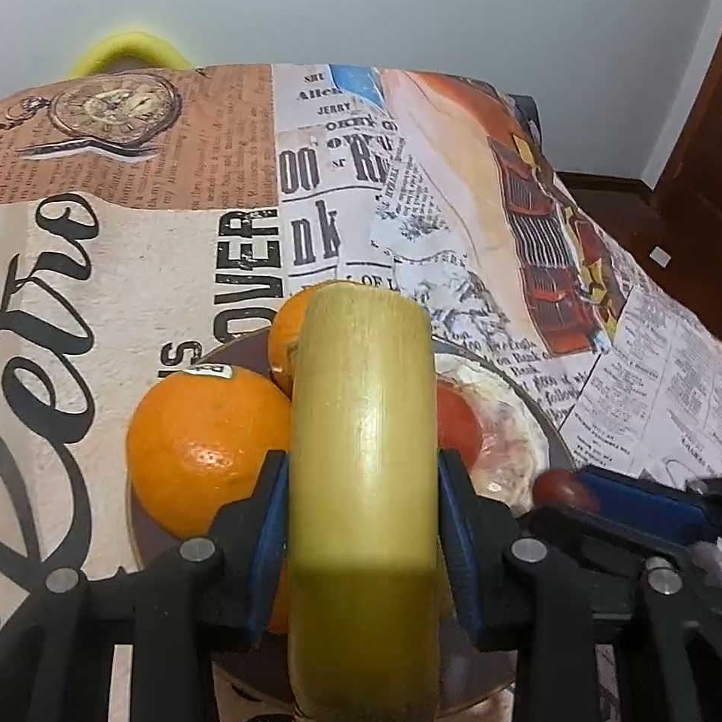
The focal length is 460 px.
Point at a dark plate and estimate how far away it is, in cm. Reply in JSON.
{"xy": [471, 676], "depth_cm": 12.9}
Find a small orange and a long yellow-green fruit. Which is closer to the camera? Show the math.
Small orange: at (203, 431), depth ≈ 13.9 cm
Long yellow-green fruit: at (362, 428), depth ≈ 10.0 cm
Compare the depths: 10.0 < 13.9
Answer: long yellow-green fruit
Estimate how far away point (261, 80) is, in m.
0.421
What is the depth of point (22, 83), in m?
0.769
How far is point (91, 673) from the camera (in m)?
0.051
